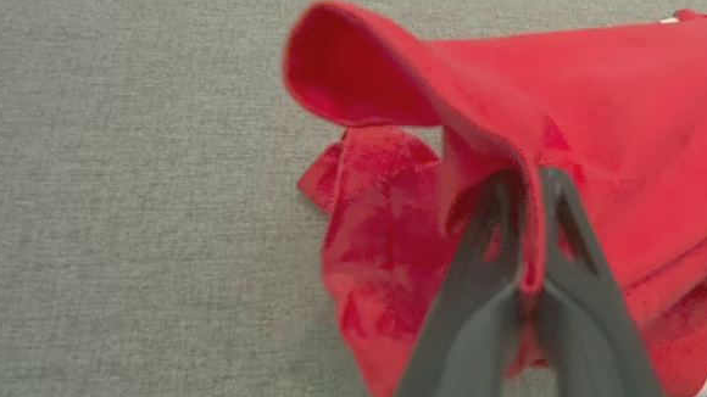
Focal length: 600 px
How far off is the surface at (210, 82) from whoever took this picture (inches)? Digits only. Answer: 10
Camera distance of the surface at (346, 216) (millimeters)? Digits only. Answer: 182
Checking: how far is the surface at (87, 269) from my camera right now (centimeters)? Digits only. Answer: 20
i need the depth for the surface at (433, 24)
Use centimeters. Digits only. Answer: 27
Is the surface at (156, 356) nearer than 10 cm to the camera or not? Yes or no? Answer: no
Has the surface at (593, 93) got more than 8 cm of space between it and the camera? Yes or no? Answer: yes
